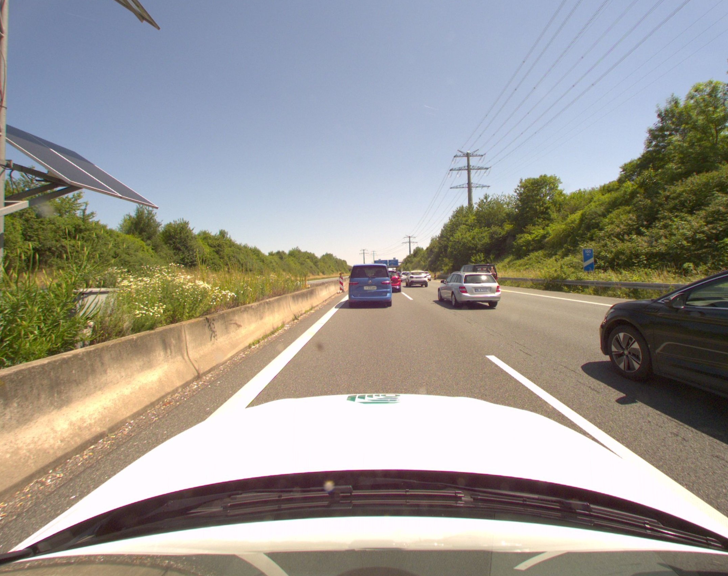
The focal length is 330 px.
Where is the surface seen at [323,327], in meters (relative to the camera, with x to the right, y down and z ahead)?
(-1.11, 1.06, 9.16)

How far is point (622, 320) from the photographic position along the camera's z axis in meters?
4.73

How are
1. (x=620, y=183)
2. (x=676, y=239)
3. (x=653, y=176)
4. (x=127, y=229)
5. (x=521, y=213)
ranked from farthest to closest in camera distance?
(x=521, y=213)
(x=127, y=229)
(x=620, y=183)
(x=653, y=176)
(x=676, y=239)

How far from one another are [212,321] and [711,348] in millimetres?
6564

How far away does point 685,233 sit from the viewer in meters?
16.2

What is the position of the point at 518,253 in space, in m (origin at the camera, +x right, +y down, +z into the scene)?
(19.36, -4.25, 40.56)

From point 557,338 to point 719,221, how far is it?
51.9 ft

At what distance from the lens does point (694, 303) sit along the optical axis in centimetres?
371

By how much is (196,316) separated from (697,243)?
21.9 meters

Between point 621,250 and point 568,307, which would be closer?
point 568,307

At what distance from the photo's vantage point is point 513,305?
44.5ft

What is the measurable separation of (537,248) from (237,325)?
37.7 meters

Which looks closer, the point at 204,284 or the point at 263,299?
the point at 204,284

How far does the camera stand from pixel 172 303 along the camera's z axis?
5312mm

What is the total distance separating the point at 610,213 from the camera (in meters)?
26.5

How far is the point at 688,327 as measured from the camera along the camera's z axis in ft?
11.6

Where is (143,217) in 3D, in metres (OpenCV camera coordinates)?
(-28.35, -9.06, 42.42)

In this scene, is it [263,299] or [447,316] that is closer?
[263,299]

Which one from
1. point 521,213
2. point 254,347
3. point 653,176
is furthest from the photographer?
point 521,213

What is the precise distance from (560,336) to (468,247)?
4873cm

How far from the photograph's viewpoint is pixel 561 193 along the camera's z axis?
41598mm

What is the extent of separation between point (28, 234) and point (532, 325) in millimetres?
35812

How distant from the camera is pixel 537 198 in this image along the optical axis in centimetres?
4468
